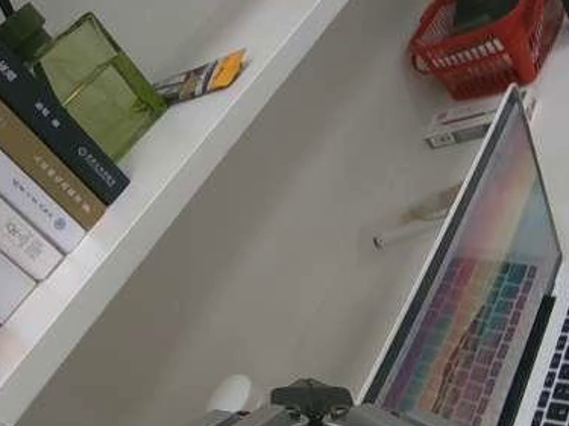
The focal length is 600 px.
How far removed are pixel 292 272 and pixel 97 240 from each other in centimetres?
40.7

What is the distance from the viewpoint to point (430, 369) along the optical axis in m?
0.37

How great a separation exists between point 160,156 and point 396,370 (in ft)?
0.66

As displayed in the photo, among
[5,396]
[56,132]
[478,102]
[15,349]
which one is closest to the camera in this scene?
[5,396]

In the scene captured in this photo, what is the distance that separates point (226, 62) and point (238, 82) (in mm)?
30

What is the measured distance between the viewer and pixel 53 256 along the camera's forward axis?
345 mm

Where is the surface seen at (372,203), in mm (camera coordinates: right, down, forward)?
(123, -11, 840)

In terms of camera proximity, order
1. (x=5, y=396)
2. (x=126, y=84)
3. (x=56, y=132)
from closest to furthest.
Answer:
(x=5, y=396) → (x=56, y=132) → (x=126, y=84)

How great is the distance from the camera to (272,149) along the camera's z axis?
721mm

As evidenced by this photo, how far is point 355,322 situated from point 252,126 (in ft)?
0.85

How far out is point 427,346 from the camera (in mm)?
364

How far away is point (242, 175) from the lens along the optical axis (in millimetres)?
686

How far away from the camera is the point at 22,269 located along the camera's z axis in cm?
33.6

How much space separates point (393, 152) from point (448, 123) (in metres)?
0.09

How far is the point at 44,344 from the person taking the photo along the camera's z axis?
28.7cm

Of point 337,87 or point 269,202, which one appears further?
point 337,87

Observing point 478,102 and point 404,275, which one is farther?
point 478,102

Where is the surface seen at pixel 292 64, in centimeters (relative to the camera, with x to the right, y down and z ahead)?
(0.5, -10.1, 42.0)

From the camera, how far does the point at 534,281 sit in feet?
1.70

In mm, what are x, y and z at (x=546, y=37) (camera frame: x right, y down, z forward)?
(374, -250, 873)

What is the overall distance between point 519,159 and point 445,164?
0.36 metres

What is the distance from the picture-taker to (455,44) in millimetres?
839
